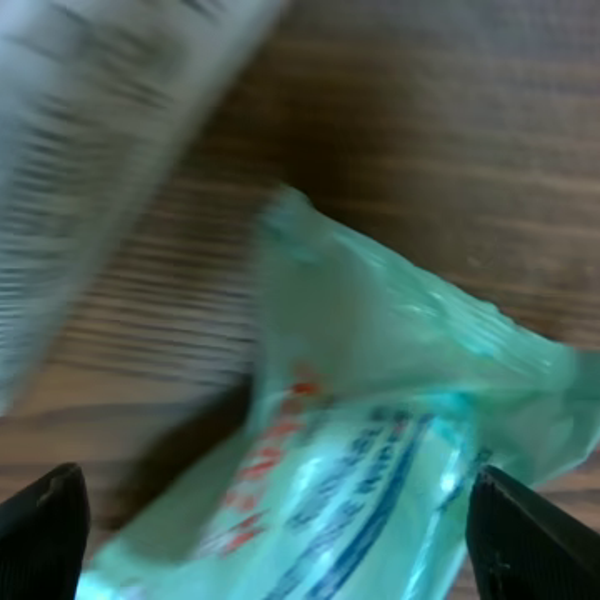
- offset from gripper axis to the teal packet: Right by 0.028 metres, then up by 0.008 metres
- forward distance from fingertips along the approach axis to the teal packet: 0.021 metres
